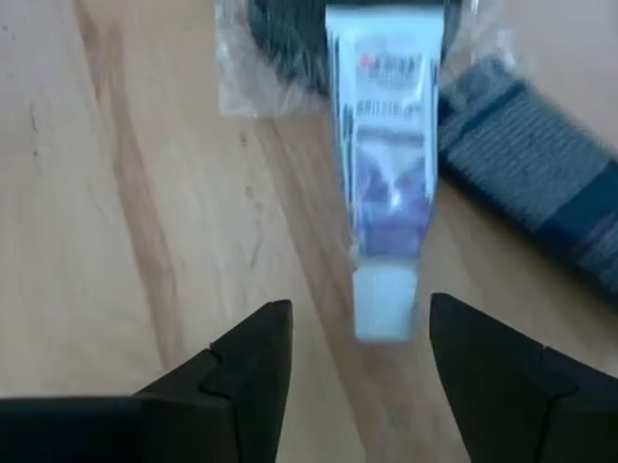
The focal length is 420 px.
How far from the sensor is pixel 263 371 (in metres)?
0.074

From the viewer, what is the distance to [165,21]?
0.146 m

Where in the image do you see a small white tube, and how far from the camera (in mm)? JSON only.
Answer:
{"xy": [384, 167], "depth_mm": 110}

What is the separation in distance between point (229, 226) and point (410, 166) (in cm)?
5.6

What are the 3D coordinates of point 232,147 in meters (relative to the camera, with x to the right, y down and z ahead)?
(-0.024, -0.027, 0.133)

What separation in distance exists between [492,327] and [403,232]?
33 millimetres

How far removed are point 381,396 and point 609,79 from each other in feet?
0.411

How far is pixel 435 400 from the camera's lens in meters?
0.113

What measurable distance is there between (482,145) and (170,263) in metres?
0.096

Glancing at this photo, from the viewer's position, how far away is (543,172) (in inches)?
4.24

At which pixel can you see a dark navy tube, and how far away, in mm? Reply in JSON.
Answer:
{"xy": [586, 220], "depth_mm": 101}

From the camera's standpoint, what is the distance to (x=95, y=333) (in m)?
0.121

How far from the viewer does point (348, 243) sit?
12.4 cm

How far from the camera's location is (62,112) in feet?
0.457

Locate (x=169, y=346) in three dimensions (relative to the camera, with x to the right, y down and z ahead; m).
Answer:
(-0.040, 0.033, 0.119)

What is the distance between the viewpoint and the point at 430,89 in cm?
11.9

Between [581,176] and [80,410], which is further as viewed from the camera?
[581,176]

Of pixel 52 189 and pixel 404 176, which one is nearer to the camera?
pixel 404 176

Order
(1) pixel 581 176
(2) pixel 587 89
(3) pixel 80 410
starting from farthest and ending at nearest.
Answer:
(2) pixel 587 89, (1) pixel 581 176, (3) pixel 80 410
